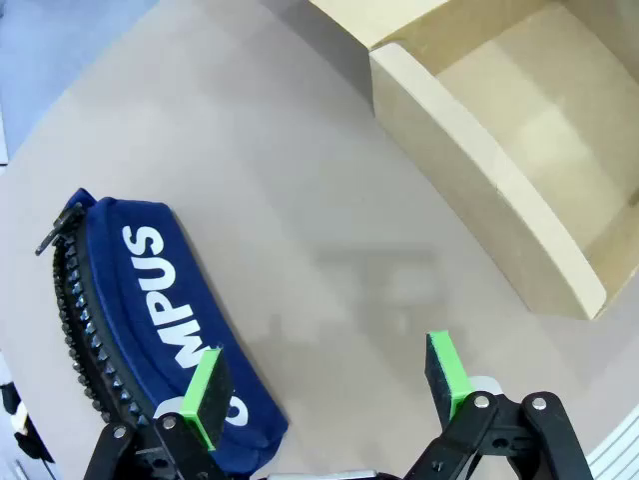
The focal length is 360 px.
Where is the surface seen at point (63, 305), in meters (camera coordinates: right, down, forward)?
(-0.147, 0.034, 0.168)

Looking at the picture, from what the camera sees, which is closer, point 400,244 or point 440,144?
point 440,144

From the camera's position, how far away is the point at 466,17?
0.198m

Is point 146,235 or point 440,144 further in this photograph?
point 146,235

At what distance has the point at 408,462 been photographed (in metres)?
0.229

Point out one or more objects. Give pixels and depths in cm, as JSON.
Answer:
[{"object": "soft pencil case", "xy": [151, 311], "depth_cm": 19.9}]

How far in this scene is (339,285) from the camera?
25.0 cm

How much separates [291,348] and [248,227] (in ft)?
0.307

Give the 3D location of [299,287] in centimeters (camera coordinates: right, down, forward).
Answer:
(-1.5, 3.0, 25.5)

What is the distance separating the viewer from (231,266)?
264 mm

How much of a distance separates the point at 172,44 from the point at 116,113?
8.8 centimetres

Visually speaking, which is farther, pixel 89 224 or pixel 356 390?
pixel 356 390

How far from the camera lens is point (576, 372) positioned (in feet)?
0.703

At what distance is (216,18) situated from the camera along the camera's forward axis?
29.6 cm

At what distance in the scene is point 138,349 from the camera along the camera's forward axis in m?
0.170

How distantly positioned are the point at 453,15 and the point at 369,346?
0.748 feet

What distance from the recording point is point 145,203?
9.63 inches

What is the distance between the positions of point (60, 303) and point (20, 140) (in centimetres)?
32.8
